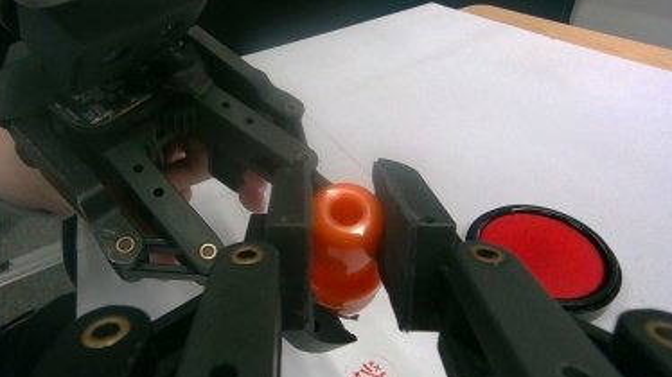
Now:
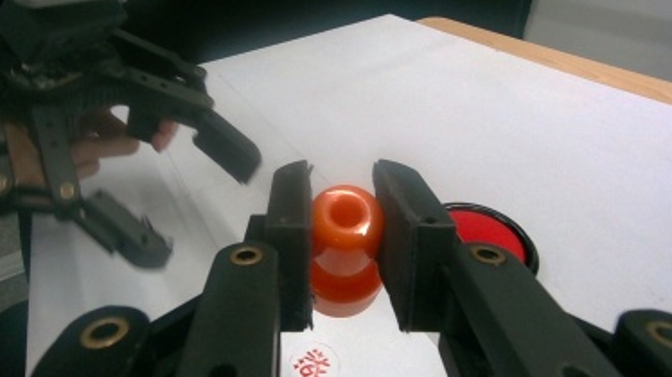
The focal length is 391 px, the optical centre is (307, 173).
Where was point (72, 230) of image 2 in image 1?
hidden
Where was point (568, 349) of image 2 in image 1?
on the gripper
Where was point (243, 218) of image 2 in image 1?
hidden
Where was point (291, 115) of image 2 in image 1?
[334, 109]
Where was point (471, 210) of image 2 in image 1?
[539, 214]
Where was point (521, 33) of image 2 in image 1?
[567, 20]
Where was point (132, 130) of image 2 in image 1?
moved
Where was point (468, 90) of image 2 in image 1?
[523, 82]
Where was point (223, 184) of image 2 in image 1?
hidden
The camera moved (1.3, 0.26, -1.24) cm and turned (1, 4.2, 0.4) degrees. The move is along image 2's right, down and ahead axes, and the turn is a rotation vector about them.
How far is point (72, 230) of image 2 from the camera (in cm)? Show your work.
Match in image 1: hidden, so can't triangulate
Depth by eye ≈ 26.9 cm
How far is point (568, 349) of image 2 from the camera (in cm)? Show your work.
Match in image 1: it moves with the camera, so can't triangulate
Depth by eye ≈ 4.9 cm
